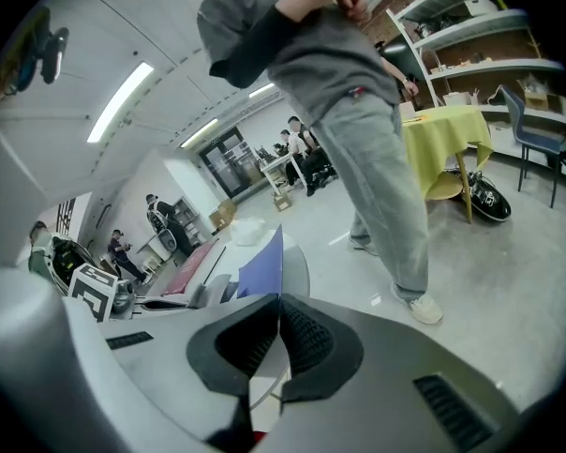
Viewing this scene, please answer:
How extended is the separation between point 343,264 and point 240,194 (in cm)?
473.6

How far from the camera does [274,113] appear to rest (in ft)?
13.529

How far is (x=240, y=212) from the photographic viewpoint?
12.673ft

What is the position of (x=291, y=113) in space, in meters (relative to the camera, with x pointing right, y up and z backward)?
(0.323, 3.947, -4.155)

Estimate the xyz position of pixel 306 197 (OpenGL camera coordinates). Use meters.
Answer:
(0.388, 0.471, -2.257)

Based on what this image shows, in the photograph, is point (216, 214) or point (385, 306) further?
point (216, 214)

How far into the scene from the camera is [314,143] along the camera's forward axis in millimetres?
1879

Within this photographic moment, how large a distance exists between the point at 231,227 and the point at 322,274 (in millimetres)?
798

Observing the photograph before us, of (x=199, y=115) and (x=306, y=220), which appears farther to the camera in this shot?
(x=199, y=115)

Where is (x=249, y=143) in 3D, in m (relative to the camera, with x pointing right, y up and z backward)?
(-1.151, 2.903, -4.442)

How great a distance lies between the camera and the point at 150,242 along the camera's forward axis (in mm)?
2813

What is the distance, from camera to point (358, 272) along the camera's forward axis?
0.855 m

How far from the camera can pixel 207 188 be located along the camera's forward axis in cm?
402.2

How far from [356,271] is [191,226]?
135.39 inches

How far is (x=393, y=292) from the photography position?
62.5cm

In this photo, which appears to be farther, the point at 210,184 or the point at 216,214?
the point at 210,184

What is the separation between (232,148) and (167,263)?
413.5 centimetres

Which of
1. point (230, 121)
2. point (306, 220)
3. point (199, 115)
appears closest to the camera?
point (306, 220)

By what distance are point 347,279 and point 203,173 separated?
5.011m

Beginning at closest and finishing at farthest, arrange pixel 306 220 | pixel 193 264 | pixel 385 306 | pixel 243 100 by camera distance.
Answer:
pixel 193 264
pixel 385 306
pixel 306 220
pixel 243 100

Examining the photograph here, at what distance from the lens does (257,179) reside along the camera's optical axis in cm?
498.1

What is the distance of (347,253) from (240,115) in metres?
5.169

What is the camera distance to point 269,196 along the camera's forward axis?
349.4 centimetres
